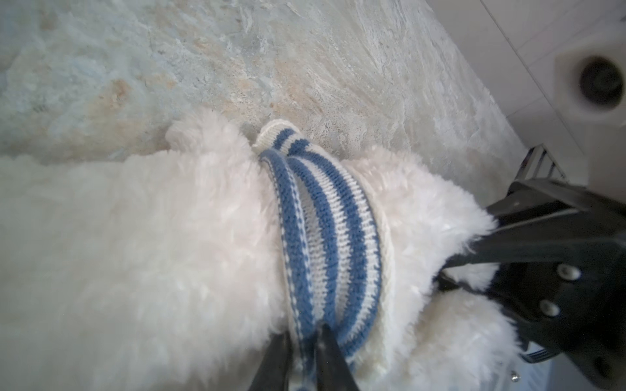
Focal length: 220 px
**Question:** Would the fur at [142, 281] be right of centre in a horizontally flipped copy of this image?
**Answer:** yes

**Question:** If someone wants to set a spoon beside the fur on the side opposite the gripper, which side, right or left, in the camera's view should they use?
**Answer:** left

